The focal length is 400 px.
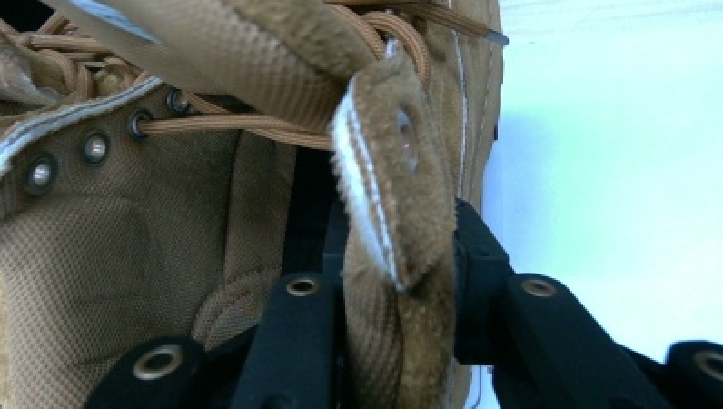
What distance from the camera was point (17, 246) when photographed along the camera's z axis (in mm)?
81

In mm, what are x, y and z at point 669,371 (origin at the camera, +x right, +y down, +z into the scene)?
(47, 25, 59)

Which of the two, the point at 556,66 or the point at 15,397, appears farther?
the point at 556,66

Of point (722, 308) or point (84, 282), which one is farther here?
point (722, 308)

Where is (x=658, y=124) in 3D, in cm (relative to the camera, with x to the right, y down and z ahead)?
(24.4, -6.6, 31.9)

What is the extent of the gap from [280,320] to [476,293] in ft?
0.124

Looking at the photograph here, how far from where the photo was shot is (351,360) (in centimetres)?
6.5

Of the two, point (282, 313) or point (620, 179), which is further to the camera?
point (620, 179)

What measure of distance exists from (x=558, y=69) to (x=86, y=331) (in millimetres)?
381

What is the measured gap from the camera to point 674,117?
0.316 metres

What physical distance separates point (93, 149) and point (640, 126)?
0.377 metres

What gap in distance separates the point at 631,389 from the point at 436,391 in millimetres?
27

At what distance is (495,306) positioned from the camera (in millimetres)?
76

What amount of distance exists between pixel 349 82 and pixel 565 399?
52 mm

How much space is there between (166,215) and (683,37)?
408 millimetres

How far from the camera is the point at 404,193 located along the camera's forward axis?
2.37 inches

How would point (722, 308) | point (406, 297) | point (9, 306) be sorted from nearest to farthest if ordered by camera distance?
point (406, 297)
point (9, 306)
point (722, 308)

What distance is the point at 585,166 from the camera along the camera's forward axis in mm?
332

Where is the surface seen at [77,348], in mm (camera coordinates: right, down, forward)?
(-63, 32, 87)

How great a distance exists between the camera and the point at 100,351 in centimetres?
8.5

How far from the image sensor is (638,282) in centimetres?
31.2

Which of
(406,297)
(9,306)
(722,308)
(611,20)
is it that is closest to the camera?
(406,297)

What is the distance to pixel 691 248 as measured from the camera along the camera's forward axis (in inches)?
11.94
